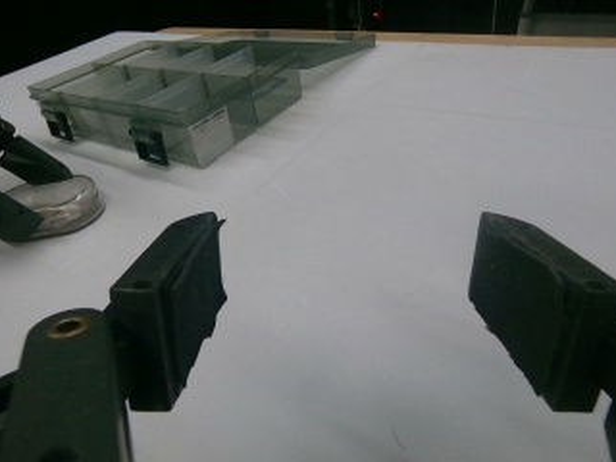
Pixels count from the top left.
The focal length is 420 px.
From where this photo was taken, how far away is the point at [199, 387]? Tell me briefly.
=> Approximately 15.6cm.
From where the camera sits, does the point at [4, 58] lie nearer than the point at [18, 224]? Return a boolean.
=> false
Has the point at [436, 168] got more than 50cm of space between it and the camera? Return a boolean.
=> false
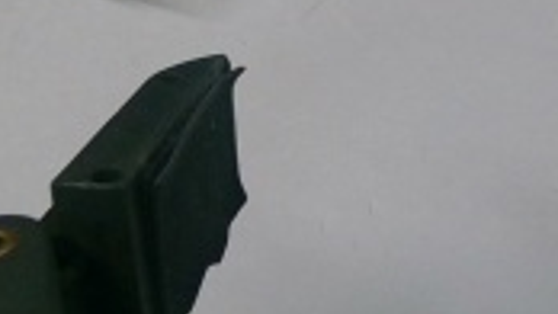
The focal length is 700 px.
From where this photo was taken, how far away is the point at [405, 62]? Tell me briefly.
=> Approximately 21.9cm.
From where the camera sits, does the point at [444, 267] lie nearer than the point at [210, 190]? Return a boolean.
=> false
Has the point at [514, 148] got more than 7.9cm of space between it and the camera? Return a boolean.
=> true
